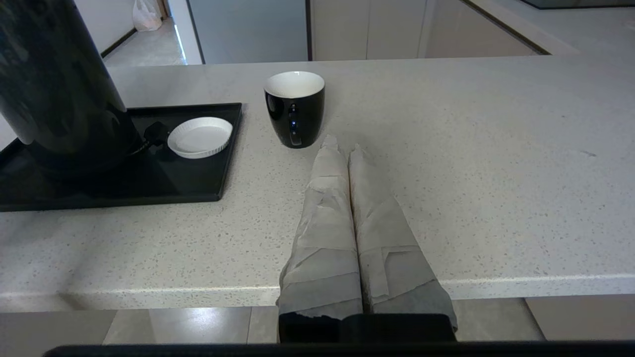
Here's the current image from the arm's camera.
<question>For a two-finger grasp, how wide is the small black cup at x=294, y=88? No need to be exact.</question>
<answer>8 centimeters</answer>
